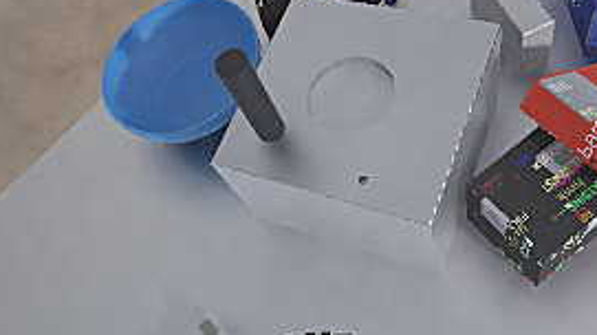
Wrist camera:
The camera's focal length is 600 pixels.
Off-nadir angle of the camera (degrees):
31°
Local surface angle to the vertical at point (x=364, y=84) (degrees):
90°
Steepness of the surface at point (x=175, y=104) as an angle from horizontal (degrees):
2°
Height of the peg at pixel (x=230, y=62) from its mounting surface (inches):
2.1in
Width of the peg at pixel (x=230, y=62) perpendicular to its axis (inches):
0.6in
